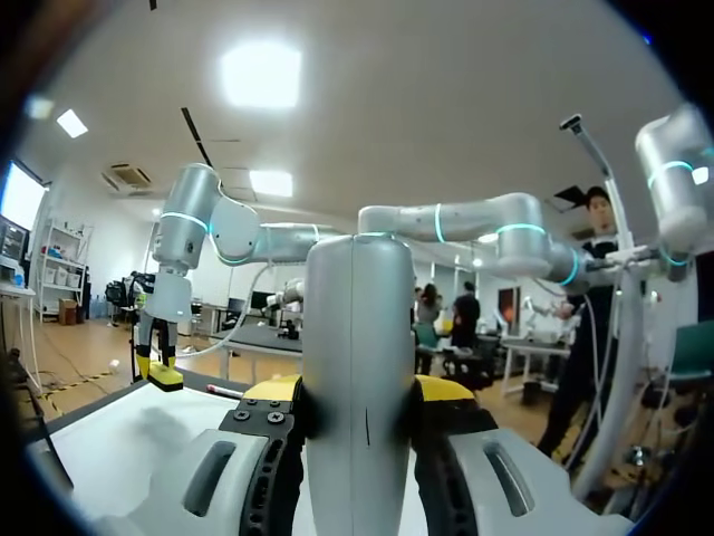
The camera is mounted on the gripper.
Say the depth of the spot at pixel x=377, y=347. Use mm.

80

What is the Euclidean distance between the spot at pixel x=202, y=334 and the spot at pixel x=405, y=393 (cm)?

494.8

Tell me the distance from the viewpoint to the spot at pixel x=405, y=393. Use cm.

8.3

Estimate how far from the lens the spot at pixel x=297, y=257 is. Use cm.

53.6

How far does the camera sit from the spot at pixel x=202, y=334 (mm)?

3747

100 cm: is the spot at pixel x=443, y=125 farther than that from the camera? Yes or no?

yes

